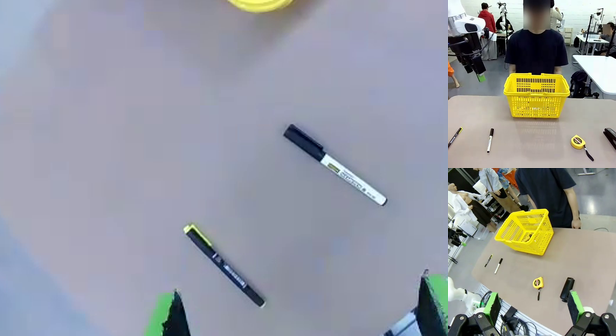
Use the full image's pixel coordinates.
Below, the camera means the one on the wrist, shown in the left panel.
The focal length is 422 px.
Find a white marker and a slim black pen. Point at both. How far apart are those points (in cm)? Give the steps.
White marker: at (334, 166), depth ≈ 47.0 cm
Slim black pen: at (226, 266), depth ≈ 50.2 cm
Difference in the image plane ≈ 17.4 cm
Depth difference = 50.2 − 47.0 = 3.2 cm
Straight-line distance = √(difference in the image plane² + depth difference²) = √(17.4² + 3.2²) = 17.7 cm
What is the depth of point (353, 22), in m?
0.443
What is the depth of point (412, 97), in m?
0.453
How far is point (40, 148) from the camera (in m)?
0.499
